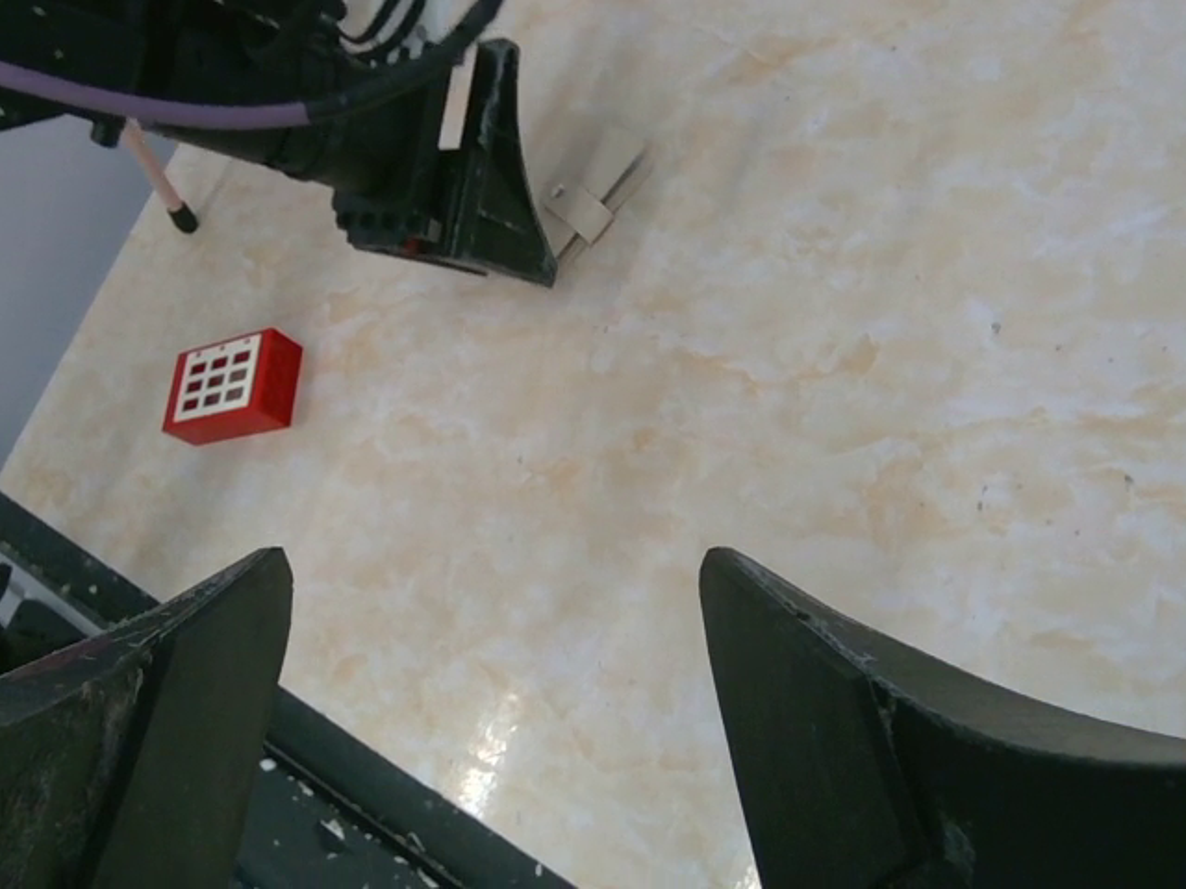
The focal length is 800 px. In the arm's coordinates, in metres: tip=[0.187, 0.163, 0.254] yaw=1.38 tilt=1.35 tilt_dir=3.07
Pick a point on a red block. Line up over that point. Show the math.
Red block: pixel (234, 380)
Going straight down, the gripper lands at: (769, 717)
Error right in the picture: about -0.321 m
Error up in the picture: about 0.236 m
Picture right, in the arm's axes = (cos(yaw), sin(yaw)) = (cos(1.38), sin(1.38)) = (0.190, 0.982)
Picture up, in the arm's axes = (-sin(yaw), cos(yaw)) = (-0.982, 0.190)
Move = error right * picture right + error up * picture up = -0.321 * (0.190, 0.982) + 0.236 * (-0.982, 0.190) = (-0.293, -0.270) m
Target = tip + move = (0.187, 0.163) + (-0.293, -0.270) = (-0.106, -0.107) m
Length of the move = sqrt((-0.293)^2 + (-0.270)^2) = 0.398 m
Already lined up (within 0.02 m)? 0.398 >= 0.02, so no
